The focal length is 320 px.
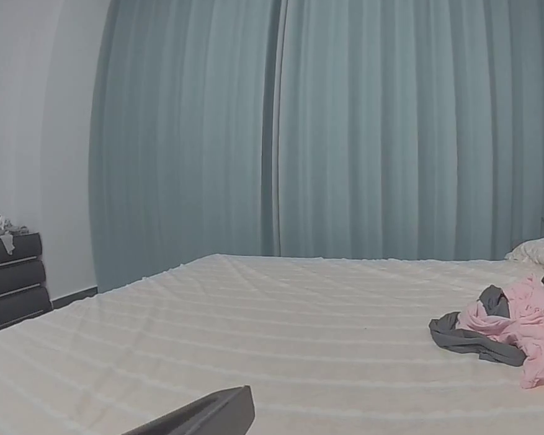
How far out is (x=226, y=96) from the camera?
201.4 centimetres

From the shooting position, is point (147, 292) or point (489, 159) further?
point (489, 159)

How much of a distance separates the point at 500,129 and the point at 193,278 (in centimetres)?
168.9

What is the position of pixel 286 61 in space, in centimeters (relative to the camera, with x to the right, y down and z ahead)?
(4.2, -92.1, 185.5)

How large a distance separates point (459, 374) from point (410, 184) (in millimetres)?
1330

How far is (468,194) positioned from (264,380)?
1483mm

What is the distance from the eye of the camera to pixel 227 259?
1628mm

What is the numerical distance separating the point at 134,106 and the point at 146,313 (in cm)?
187.7

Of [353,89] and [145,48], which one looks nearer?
[353,89]

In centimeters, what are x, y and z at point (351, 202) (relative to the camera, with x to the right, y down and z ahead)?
(42.7, -8.6, 174.2)

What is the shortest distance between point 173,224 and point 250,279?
1.15 meters

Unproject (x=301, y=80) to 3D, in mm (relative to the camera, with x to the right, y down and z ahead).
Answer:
(136, -790, 1826)

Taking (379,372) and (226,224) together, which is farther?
(226,224)

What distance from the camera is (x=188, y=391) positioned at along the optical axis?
498mm

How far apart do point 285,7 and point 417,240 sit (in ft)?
5.33

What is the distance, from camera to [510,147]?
1402 mm

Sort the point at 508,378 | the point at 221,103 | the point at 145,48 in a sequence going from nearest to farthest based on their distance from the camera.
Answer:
the point at 508,378, the point at 221,103, the point at 145,48

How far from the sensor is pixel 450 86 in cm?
149.1

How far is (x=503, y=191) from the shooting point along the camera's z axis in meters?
1.44

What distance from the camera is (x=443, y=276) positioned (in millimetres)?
1013

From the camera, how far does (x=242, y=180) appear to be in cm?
198.1

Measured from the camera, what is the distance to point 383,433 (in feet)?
1.11

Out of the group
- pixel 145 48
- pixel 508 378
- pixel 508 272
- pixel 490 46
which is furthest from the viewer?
pixel 145 48
